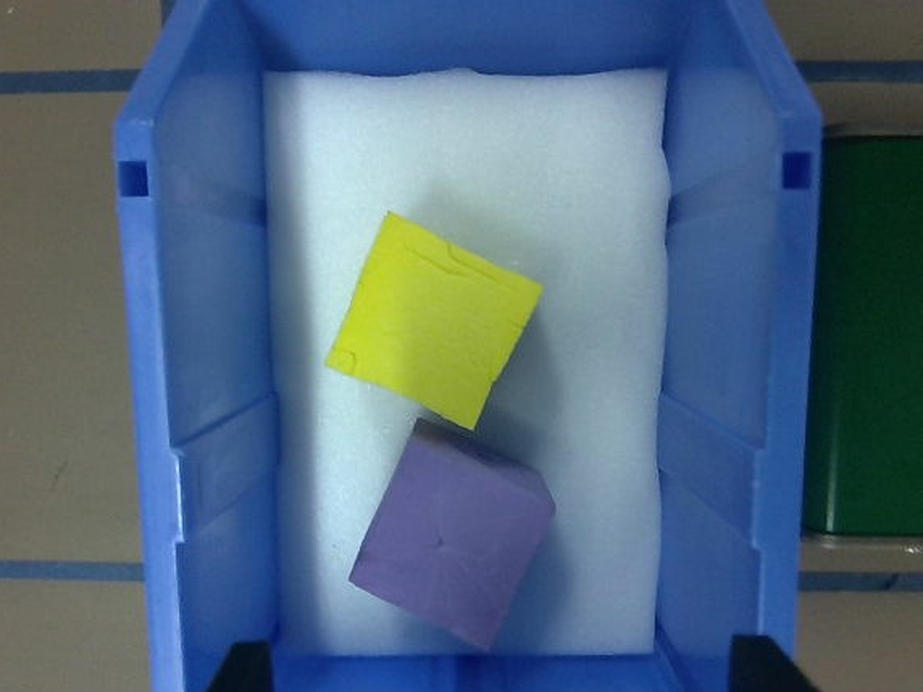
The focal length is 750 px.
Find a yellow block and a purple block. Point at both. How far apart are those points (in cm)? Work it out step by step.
Yellow block: pixel (434, 318), depth ≈ 26.6 cm
Purple block: pixel (454, 534), depth ≈ 27.4 cm
Offset across the image ≈ 7.9 cm
Depth offset = 27.4 - 26.6 = 0.8 cm
Distance = sqrt(offset across the image^2 + depth offset^2) = sqrt(7.9^2 + 0.8^2) = 7.9 cm
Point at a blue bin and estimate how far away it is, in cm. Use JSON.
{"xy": [192, 405], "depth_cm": 24.8}
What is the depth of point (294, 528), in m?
0.338
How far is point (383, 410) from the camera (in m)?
0.331
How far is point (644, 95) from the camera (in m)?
0.309
